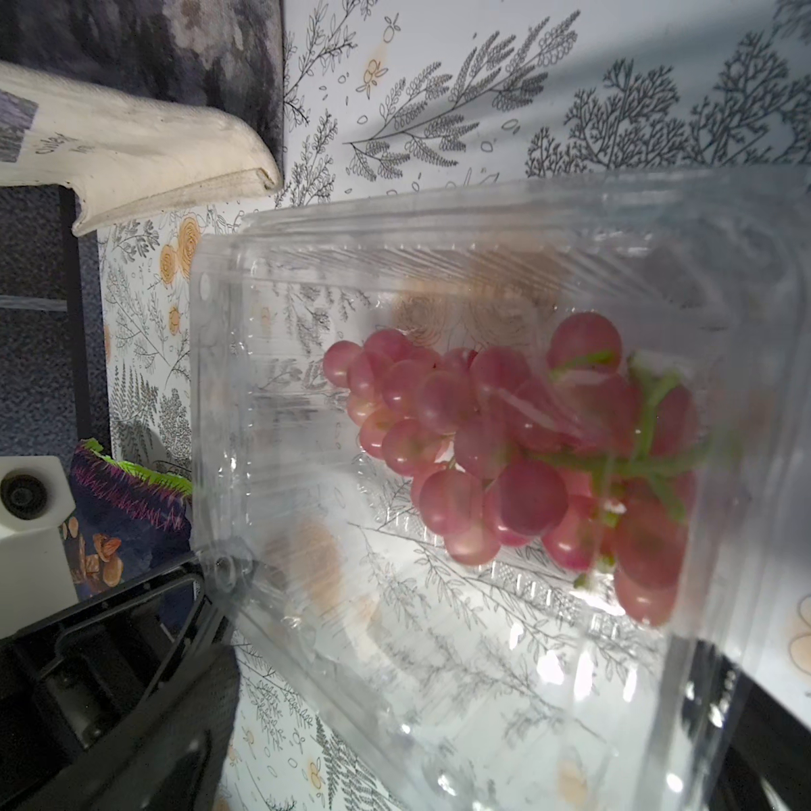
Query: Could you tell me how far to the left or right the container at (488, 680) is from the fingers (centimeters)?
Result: Best guess: 1.4 centimetres right.
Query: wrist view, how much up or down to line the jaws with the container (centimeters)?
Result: That's 8.9 centimetres down, gripper frame.
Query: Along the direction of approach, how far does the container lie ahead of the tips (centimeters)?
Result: 5.9 centimetres along the approach axis.
